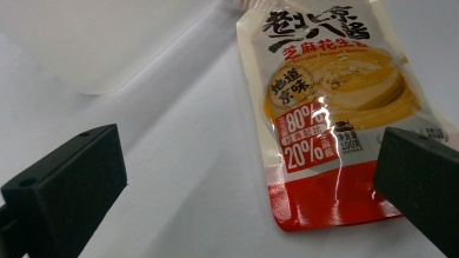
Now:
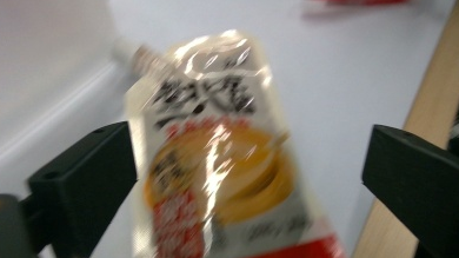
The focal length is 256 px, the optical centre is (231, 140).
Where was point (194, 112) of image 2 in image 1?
[308, 36]
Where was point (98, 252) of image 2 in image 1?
[221, 162]
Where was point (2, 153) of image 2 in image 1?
[127, 81]
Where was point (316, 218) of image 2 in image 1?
[449, 135]
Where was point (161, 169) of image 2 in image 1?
[282, 85]
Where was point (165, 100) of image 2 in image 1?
[275, 28]
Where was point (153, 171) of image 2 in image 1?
[273, 87]
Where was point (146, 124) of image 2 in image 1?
[259, 49]
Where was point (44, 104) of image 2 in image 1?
[160, 37]
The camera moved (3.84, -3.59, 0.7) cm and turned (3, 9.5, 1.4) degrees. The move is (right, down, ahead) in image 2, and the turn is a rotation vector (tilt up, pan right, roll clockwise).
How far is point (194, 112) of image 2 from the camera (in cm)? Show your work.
Same point in image 1: (308, 36)
Lens distortion: small
With the camera's turn undone = (308, 36) rotated by (-3, -9.5, -1.4) degrees = (260, 53)
Disparity in x = 260 - 194 = 66 px
Pixels from centre = 260 - 231 = 29 px
Depth = (focal length · move right - pixels from centre · move ahead) / disparity = (256 · 3.84 - 29 · 0.7) / 66 = (983.04 - 20.3) / 66 = 962.74 / 66 = 14.6 cm
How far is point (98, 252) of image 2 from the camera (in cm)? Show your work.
Same point in image 1: (221, 162)
Lens distortion: small
With the camera's turn undone = (221, 162) rotated by (-3, -9.5, -1.4) degrees = (178, 177)
Disparity in x = 178 - 98 = 80 px
Pixels from centre = 178 - 231 = -53 px
Depth = (focal length · move right - pixels from centre · move ahead) / disparity = (256 · 3.84 - (-53) · 0.7) / 80 = (983.04 - (-37.1)) / 80 = 1020.14 / 80 = 12.8 cm
